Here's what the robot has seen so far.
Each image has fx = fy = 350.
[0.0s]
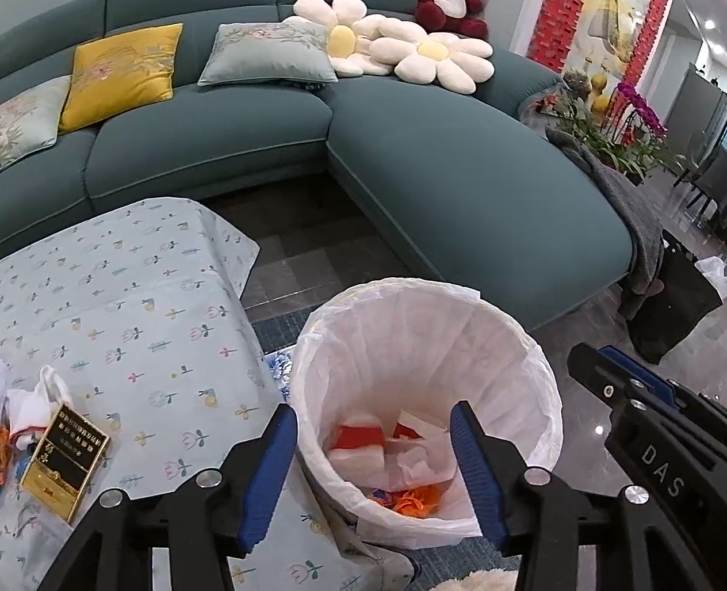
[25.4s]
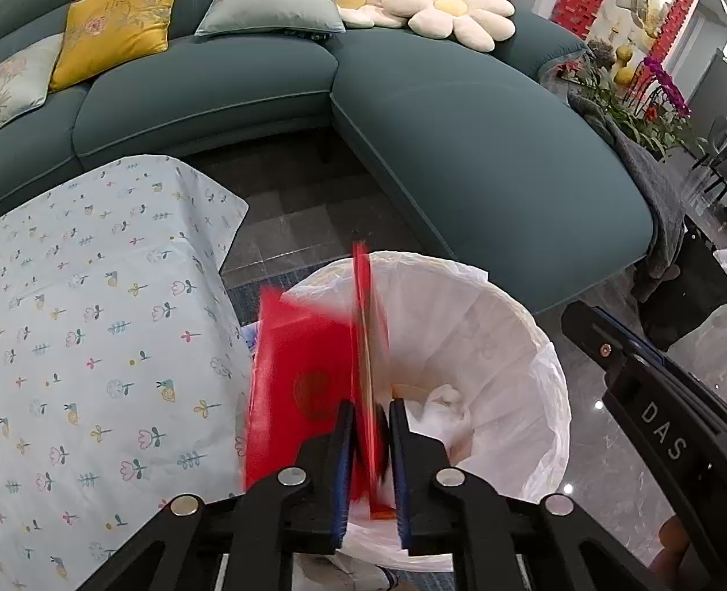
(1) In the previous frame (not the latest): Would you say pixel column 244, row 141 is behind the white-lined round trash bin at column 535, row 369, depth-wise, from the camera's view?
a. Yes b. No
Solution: a.
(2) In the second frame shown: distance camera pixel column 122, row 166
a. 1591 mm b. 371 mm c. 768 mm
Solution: b.
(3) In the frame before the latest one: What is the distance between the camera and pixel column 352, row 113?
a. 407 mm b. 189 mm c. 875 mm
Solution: c.
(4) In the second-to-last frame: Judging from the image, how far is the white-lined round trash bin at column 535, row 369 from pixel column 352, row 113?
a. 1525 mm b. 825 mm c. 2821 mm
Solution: b.
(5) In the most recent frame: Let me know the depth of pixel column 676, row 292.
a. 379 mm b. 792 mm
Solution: b.
